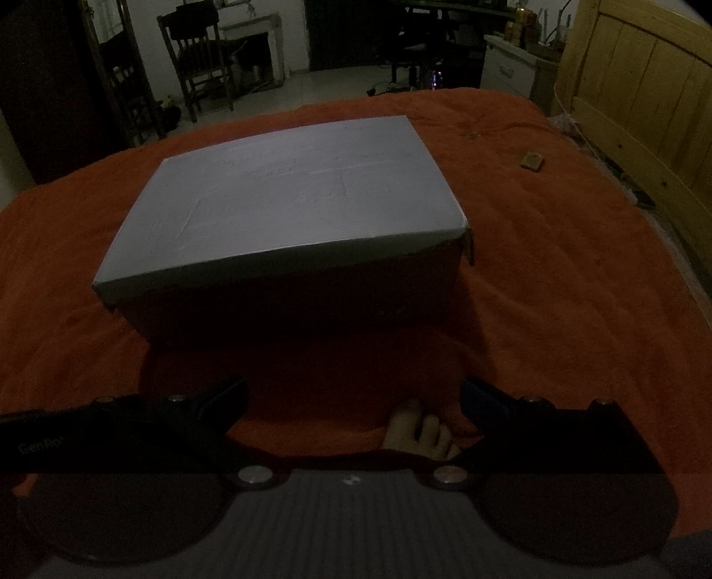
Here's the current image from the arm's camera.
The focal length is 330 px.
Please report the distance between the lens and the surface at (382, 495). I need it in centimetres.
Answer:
About 5.0 cm
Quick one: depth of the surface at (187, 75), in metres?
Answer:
About 2.492 m
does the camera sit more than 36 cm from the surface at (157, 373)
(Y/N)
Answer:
N
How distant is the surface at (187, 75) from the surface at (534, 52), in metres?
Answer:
About 3.279 m
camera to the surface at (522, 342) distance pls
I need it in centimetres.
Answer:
About 22.7 cm
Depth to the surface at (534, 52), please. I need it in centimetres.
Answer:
About 86.9 cm
